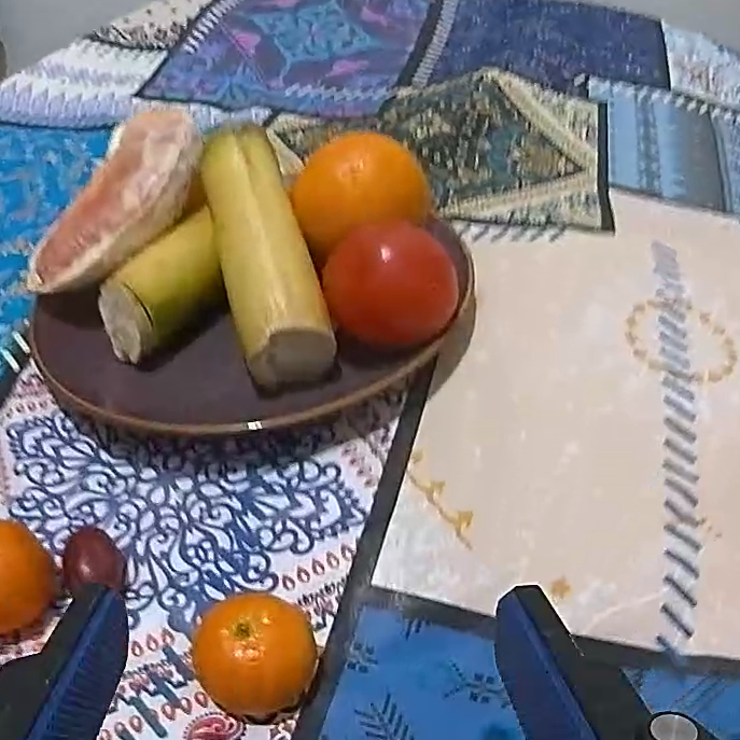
**Which half of the photo could be discarded by mistake without losing the part of the dark round plate near (209, 401), right or left?**
right

**If I pad the canvas so the mandarin near (254, 654) ends up centred, which side needs no padding, right or left?**
right

